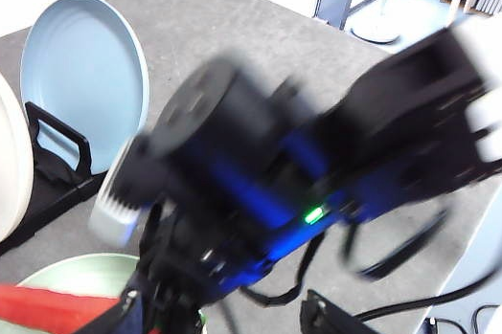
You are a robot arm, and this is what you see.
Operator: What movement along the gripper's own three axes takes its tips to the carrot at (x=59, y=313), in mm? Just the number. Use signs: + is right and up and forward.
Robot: -107, -87, 130
